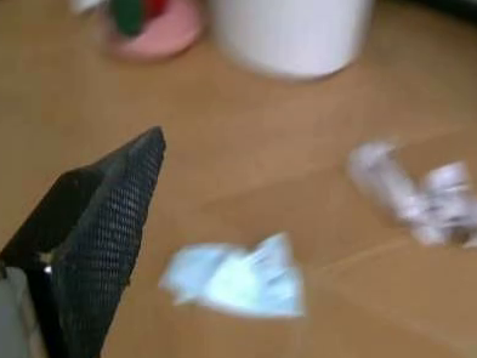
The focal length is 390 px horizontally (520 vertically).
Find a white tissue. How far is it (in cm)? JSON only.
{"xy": [233, 278], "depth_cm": 50.0}
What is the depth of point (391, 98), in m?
0.829
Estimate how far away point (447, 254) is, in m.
0.587
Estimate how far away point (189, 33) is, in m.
0.841
